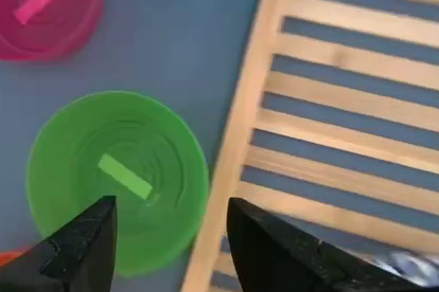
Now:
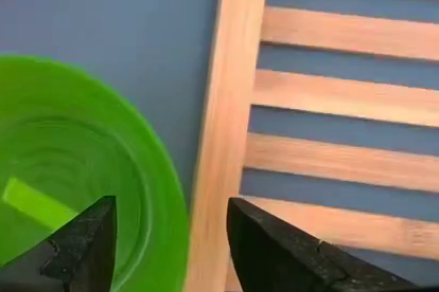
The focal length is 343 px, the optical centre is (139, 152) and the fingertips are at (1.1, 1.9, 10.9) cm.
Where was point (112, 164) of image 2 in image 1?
[167, 153]
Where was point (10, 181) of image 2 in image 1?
[103, 155]
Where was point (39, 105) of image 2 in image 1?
[130, 115]
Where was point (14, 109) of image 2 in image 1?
[113, 117]
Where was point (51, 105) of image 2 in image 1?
[135, 115]
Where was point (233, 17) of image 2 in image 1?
[249, 75]
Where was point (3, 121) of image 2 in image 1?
[106, 122]
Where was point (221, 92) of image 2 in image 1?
[236, 118]
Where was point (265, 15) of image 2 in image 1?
[269, 75]
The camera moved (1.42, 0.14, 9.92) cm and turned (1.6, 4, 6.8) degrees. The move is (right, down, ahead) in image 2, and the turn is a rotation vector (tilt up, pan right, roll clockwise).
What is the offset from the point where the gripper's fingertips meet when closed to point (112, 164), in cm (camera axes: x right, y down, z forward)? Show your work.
Match in image 1: (167, 153)
Lens distortion: small
Corrected for the turn = (167, 153) rotated by (-1.6, -4, -6.8) degrees = (144, 161)
Parallax in x = 144 − 112 = 32 px
Pixels from centre = 144 − 139 = 5 px
Depth = (focal length × move right − pixels from centre × move ahead) ÷ parallax = (343 × 1.42 − 5 × 9.92) ÷ 32 = (487.06 − 49.6) ÷ 32 = 437.46 ÷ 32 = 13.7 cm
Right of the camera = (x − centre x) × depth ÷ focal length = (112 − 139) × 13.7 ÷ 343 = -1.1 cm
Down from the camera = (y − centre y) × depth ÷ focal length = (164 − 152) × 13.7 ÷ 343 = 0.5 cm
Offset = (right, down, depth) − fingertips = (-1.1, 0.5, 13.7) − (1.1, 1.9, 10.9) = (-2.2, -1.4, 2.8) cm
Between the fingers? no
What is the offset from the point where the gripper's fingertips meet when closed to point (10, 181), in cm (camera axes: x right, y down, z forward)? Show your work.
Match in image 1: (103, 155)
Lens distortion: small
Corrected for the turn = (103, 155) rotated by (-1.6, -4, -6.8) degrees = (80, 170)
Parallax in x = 80 − 10 = 70 px
Pixels from centre = 80 − 139 = -59 px
Depth = (focal length × move right − pixels from centre × move ahead) ÷ parallax = (343 × 1.42 − (-59) × 9.92) ÷ 70 = (487.06 − (-585.28)) ÷ 70 = 1072.34 ÷ 70 = 15.3 cm
Right of the camera = (x − centre x) × depth ÷ focal length = (10 − 139) × 15.3 ÷ 343 = -5.8 cm
Down from the camera = (y − centre y) × depth ÷ focal length = (181 − 152) × 15.3 ÷ 343 = 1.3 cm
Offset = (right, down, depth) − fingertips = (-5.8, 1.3, 15.3) − (1.1, 1.9, 10.9) = (-6.9, -0.6, 4.4) cm
Between the fingers? no
